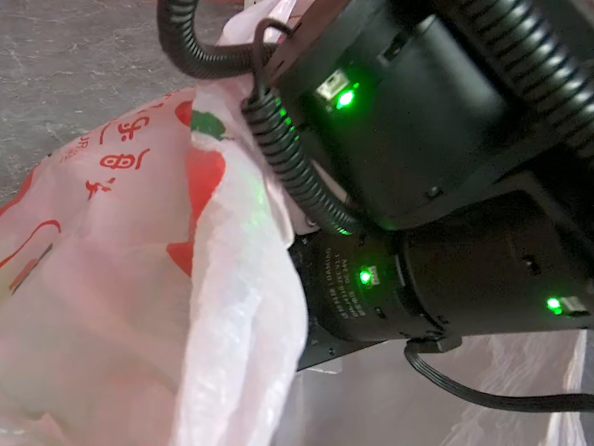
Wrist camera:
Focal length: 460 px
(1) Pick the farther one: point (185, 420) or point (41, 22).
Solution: point (41, 22)
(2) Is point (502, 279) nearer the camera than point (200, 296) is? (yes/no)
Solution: no
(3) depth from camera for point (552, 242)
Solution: around 141 millimetres
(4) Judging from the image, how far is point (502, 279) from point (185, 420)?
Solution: around 111 millimetres
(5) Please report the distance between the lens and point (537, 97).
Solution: around 119 millimetres
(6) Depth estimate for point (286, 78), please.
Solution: around 124 millimetres
